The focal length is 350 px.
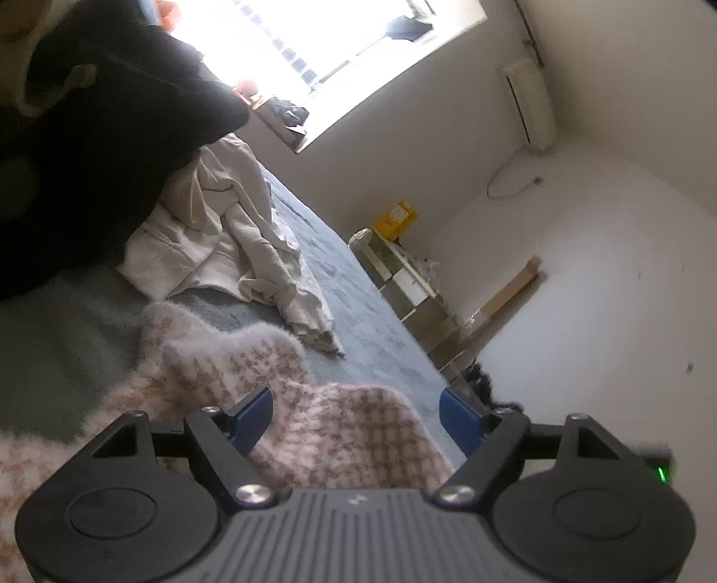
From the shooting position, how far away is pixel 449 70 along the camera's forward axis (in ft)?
6.801

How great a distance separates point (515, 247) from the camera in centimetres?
233.0

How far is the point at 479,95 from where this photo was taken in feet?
7.456

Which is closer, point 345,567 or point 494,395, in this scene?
point 345,567

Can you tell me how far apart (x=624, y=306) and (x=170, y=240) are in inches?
91.60

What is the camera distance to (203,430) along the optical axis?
82 mm

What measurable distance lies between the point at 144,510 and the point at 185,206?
29.6 cm

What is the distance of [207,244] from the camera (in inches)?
12.30

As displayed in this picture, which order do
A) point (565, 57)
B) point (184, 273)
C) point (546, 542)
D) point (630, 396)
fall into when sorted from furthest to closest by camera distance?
point (565, 57), point (630, 396), point (184, 273), point (546, 542)

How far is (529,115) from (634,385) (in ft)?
7.172

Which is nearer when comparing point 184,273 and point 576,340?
point 184,273

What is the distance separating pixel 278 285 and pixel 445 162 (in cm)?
248.7

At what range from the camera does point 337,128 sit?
6.719ft

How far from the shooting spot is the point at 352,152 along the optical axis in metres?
2.177

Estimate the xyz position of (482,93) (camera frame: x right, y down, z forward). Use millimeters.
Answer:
(952, -1548, 2275)

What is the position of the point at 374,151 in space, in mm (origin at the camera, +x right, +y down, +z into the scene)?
(111, -952, 2237)

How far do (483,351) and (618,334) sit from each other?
35.18 inches

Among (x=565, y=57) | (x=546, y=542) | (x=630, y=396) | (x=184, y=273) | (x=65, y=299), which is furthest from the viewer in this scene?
(x=565, y=57)

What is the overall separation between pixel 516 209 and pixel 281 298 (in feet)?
8.476

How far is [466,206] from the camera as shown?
2.741 metres

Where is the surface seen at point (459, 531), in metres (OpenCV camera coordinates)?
(0.018, 0.042, 0.049)

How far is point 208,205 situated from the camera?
1.208ft

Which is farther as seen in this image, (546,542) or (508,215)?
(508,215)
